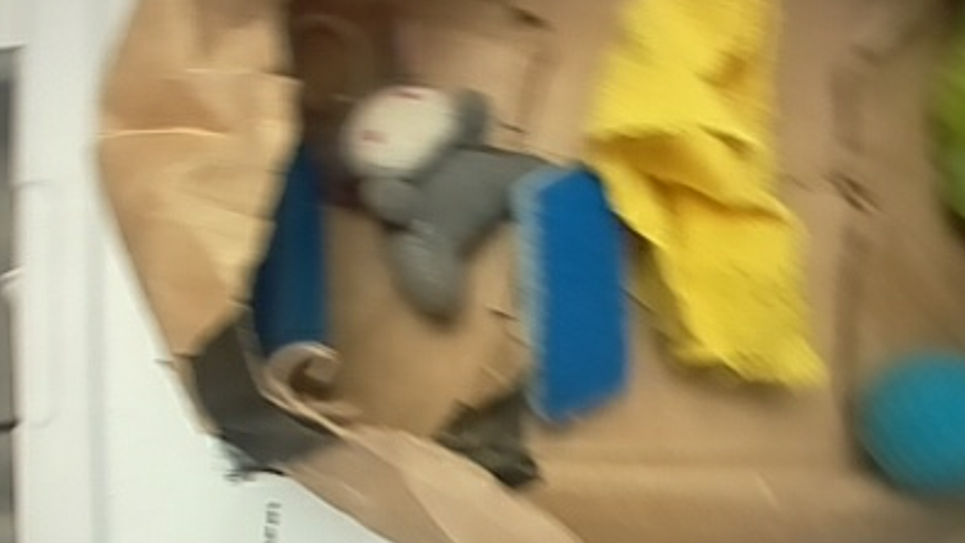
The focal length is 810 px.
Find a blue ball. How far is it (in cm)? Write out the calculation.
Position in the image: (936, 426)
Edge pixels: (936, 355), (936, 495)
Size in pixels = 495 - 355 = 140 px
Real size: about 3.9 cm
Depth = focal length * real size / size in pixels = 810 * 3.9 / 140 = 22.6 cm
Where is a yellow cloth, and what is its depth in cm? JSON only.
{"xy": [681, 151], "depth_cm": 21.7}
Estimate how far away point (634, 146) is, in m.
0.221
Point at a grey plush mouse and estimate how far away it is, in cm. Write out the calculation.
Position in the image: (428, 175)
Edge pixels: (345, 142), (493, 228)
Size in pixels = sqrt((493 - 345)^2 + (228 - 142)^2) = 171 px
Real size: about 5.1 cm
Depth = focal length * real size / size in pixels = 810 * 5.1 / 171 = 24.2 cm
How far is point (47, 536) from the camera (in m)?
0.272
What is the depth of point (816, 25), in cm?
26.3
